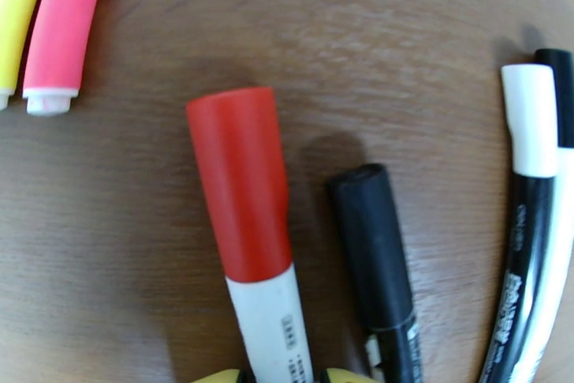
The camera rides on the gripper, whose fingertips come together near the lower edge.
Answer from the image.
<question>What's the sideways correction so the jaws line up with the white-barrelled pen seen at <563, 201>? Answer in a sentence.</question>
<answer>The lateral shift required before the jaws line up with the white-barrelled pen seen at <563, 201> is 3.3 inches right.</answer>
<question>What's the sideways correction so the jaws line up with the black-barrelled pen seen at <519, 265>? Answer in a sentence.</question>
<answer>The lateral shift required before the jaws line up with the black-barrelled pen seen at <519, 265> is 2.7 inches right.</answer>
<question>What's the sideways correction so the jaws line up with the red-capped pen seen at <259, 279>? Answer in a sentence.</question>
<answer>The lateral shift required before the jaws line up with the red-capped pen seen at <259, 279> is 0.3 inches left.</answer>
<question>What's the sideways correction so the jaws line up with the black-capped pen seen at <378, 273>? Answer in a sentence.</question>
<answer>The lateral shift required before the jaws line up with the black-capped pen seen at <378, 273> is 0.7 inches right.</answer>
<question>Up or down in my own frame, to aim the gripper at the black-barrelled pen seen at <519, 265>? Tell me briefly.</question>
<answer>The gripper should go up.</answer>
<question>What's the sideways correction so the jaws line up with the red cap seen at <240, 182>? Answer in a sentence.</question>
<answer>The lateral shift required before the jaws line up with the red cap seen at <240, 182> is 0.4 inches left.</answer>
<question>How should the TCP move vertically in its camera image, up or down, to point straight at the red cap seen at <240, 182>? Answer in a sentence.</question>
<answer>Going by the hand-eye camera, the hand must shift toward the red cap seen at <240, 182> up.</answer>
